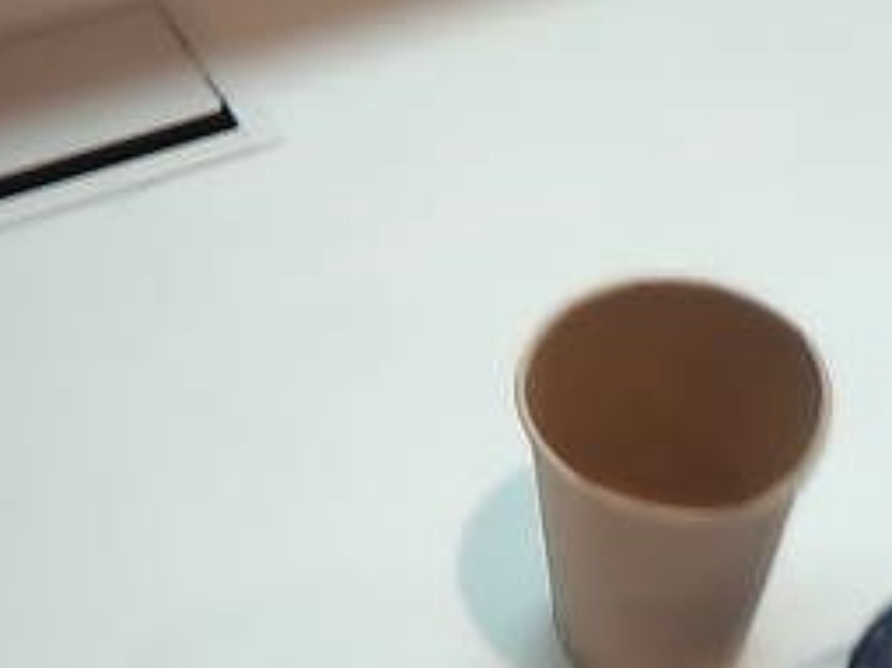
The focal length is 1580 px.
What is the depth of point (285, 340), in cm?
50.4
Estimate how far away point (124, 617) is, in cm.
42.7
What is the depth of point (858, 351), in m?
0.500
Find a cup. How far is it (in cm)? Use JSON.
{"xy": [673, 396], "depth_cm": 40.9}
